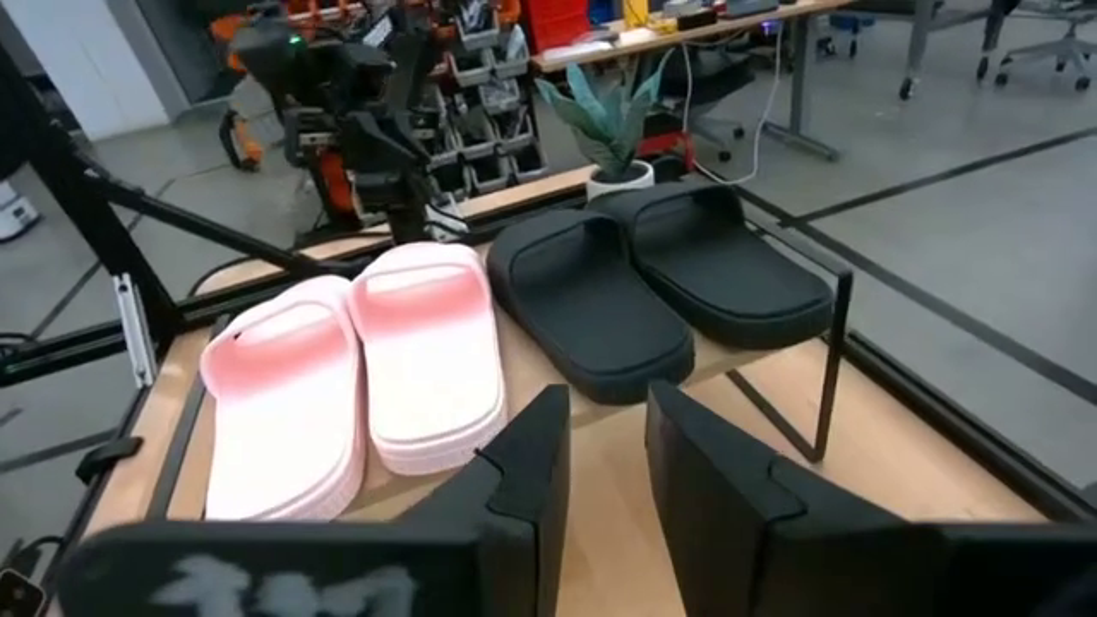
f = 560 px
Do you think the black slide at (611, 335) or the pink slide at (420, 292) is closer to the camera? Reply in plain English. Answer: Comparing the black slide at (611, 335) and the pink slide at (420, 292), the smaller distance from the camera belongs to the black slide.
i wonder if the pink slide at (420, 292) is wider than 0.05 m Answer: Yes.
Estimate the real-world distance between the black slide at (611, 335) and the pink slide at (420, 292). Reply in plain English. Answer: Measured in 3D, the distance from the black slide at (611, 335) to the pink slide at (420, 292) is 0.145 m.
